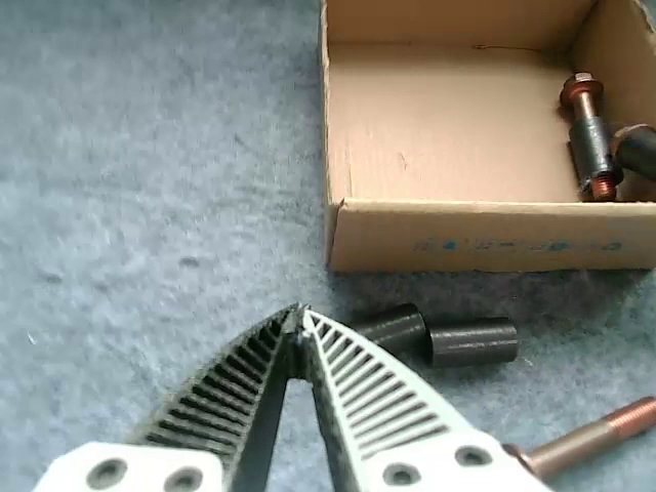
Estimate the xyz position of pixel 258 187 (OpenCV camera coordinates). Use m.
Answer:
(-0.033, -0.029, 0.223)

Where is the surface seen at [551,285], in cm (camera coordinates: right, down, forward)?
(9.7, 1.7, 20.1)

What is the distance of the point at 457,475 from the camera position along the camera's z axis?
0.232 ft

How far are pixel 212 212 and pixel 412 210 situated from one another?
0.336 ft

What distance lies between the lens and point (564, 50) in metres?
0.271

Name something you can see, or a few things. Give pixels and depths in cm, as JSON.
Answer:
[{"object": "cardboard box", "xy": [410, 219], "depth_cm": 15.9}]

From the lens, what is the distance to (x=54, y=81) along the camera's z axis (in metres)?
0.250

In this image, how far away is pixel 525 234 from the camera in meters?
0.170

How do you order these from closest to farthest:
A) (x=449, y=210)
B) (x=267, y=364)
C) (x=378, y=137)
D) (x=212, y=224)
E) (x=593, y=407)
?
1. (x=267, y=364)
2. (x=449, y=210)
3. (x=593, y=407)
4. (x=212, y=224)
5. (x=378, y=137)

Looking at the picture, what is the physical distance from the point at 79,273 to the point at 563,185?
227 millimetres

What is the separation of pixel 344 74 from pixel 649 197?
0.521 feet

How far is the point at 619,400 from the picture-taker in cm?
17.9

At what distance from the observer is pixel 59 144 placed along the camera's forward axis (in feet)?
0.761

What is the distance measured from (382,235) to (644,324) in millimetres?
120

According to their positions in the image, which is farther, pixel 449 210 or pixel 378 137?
pixel 378 137

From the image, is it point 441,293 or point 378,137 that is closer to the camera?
point 441,293

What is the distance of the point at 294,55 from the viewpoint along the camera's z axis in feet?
0.866

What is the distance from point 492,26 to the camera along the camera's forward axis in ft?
0.842
